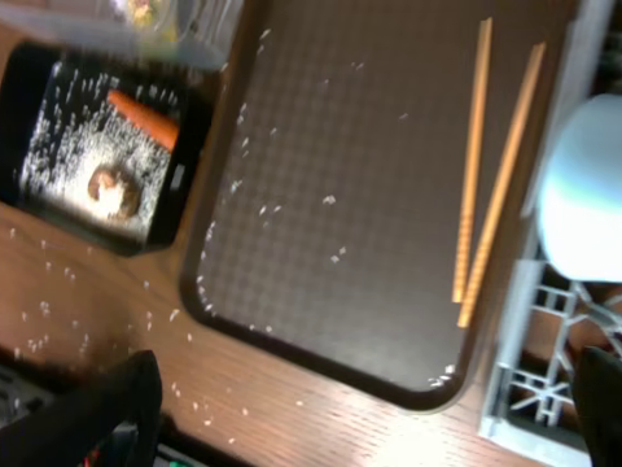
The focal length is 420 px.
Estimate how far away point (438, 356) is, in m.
0.352
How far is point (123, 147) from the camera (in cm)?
46.7
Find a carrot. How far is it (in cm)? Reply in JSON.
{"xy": [157, 125], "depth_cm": 42.4}
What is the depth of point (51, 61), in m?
0.505
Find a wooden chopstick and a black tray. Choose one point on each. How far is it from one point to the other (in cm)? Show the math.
Wooden chopstick: pixel (534, 65), depth ≈ 34.2 cm
Black tray: pixel (33, 59), depth ≈ 49.1 cm
Offset across the image ≈ 53.8 cm
Depth offset = 49.1 - 34.2 = 14.9 cm
Distance = sqrt(offset across the image^2 + depth offset^2) = sqrt(53.8^2 + 14.9^2) = 55.8 cm
